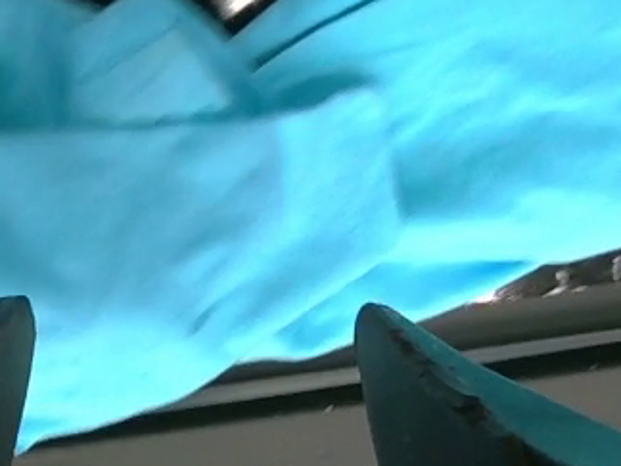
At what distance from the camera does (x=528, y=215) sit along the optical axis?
9.50 inches

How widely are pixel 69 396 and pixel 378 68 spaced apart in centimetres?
12.6

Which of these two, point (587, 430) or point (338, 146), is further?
point (338, 146)

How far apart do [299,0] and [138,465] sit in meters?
0.19

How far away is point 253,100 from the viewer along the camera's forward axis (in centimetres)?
19.4

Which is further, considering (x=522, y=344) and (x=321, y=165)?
(x=522, y=344)

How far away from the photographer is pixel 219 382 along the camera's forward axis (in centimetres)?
28.9

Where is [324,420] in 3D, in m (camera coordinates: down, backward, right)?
(0.076, -0.306, 0.005)

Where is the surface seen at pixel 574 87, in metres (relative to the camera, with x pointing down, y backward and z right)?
(-0.044, -0.235, 0.078)

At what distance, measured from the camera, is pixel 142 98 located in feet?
0.57

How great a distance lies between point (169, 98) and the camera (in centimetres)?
17.5

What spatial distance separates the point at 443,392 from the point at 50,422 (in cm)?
13.3

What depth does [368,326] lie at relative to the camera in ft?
0.47

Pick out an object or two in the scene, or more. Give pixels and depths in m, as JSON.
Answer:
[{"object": "cloth", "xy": [165, 183], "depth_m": 0.177}]

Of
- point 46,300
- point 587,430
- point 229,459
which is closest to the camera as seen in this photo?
point 587,430

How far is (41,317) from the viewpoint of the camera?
17.2 centimetres

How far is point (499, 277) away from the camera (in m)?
0.26

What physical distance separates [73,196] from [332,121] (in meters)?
0.08
